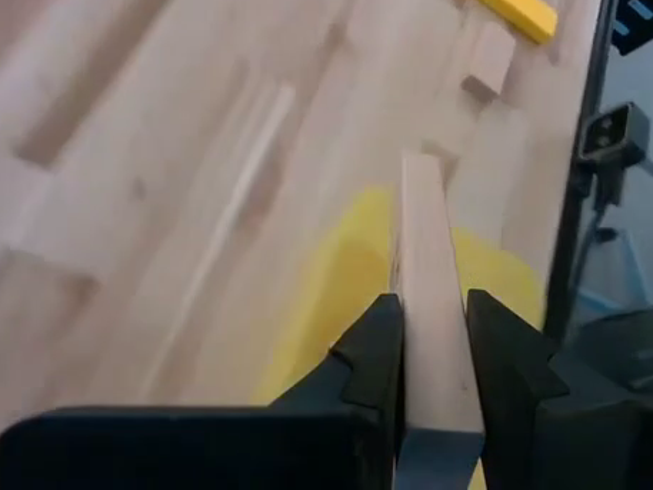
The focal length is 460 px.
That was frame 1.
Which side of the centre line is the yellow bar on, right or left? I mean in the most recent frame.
Right
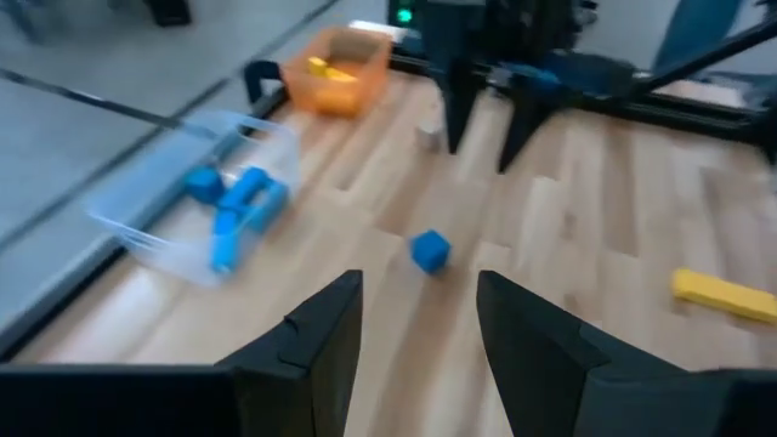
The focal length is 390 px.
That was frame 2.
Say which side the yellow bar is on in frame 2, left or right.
Right
